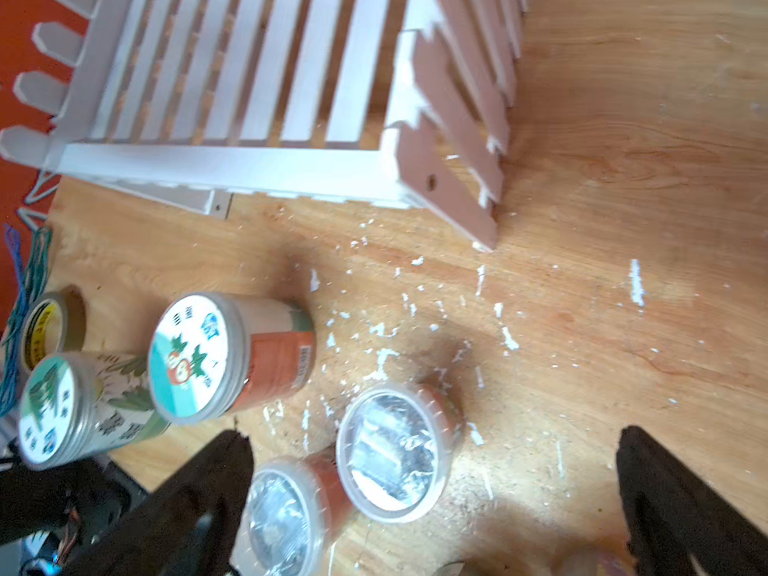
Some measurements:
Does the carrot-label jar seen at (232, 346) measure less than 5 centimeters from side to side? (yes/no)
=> No
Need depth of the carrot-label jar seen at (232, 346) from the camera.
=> That's 10.0 inches.
